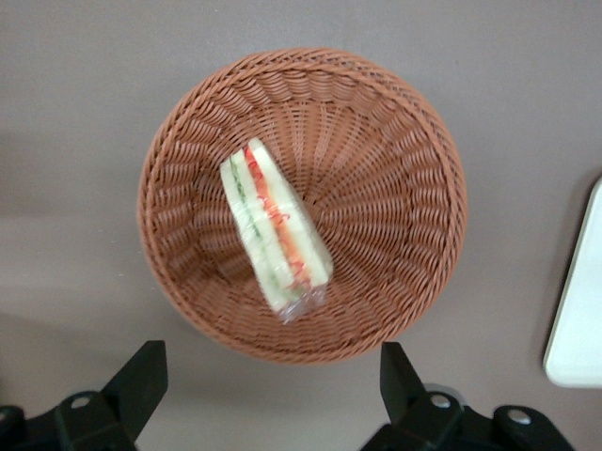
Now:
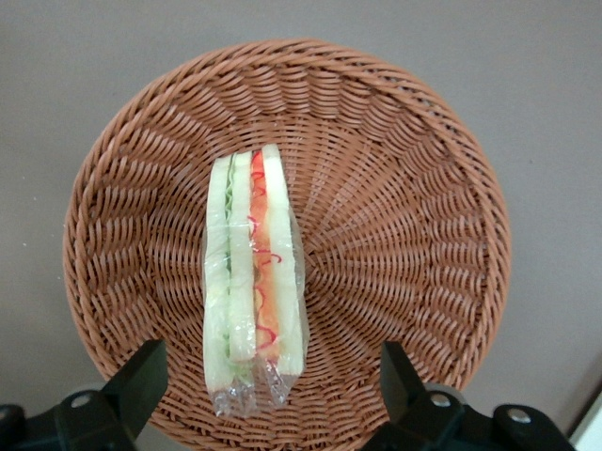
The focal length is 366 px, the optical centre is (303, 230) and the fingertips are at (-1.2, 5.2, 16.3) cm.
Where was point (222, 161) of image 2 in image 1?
[225, 164]
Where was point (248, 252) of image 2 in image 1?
[266, 219]
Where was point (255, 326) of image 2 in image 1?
[288, 263]
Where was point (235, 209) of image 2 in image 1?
[247, 195]
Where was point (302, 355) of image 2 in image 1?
[324, 270]
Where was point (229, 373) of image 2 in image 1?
[283, 297]
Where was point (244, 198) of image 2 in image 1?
[250, 185]
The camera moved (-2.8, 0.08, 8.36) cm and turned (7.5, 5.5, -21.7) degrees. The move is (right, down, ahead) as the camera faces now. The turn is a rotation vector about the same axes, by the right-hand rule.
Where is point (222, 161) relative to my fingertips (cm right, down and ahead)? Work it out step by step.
Same point in image 1: (225, 164)
Lens distortion: small
Without the rotation = (225, 164) rotated by (-7.5, -5.5, 21.7) degrees = (212, 180)
Shift in y = 180 - 161 = 19 px
Pixels from centre = 180 - 230 = -50 px
Depth = (focal length * move down - pixels from centre * move ahead) / shift = (366 * 0.08 - (-50) * 8.36) / 19 = (29.28 - (-418)) / 19 = 447.28 / 19 = 23.5 cm
Right of the camera = (x - centre x) * depth / focal length = (222 - 303) * 23.5 / 366 = -5.2 cm
Down from the camera = (y - centre y) * depth / focal length = (161 - 230) * 23.5 / 366 = -4.4 cm
Offset = (right, down, depth) - fingertips = (-5.2, -4.4, 23.5) - (-1.2, 5.2, 16.3) = (-4.0, -9.6, 7.2) cm
Between the fingers? no
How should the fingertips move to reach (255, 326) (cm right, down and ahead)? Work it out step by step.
Same point in image 1: (288, 263)
Lens distortion: small
Without the rotation = (288, 263) rotated by (-7.5, -5.5, 21.7) degrees = (232, 297)
Shift in y = 297 - 326 = -29 px
Pixels from centre = 297 - 230 = 67 px
Depth = (focal length * move down - pixels from centre * move ahead) / shift = (366 * 0.08 - 67 * 8.36) / (-29) = (29.28 - 560.12) / (-29) = -530.84 / (-29) = 18.3 cm
Right of the camera = (x - centre x) * depth / focal length = (255 - 303) * 18.3 / 366 = -2.4 cm
Down from the camera = (y - centre y) * depth / focal length = (326 - 230) * 18.3 / 366 = 4.8 cm
Offset = (right, down, depth) - fingertips = (-2.4, 4.8, 18.3) - (-1.2, 5.2, 16.3) = (-1.2, -0.4, 2.0) cm
Between the fingers? no
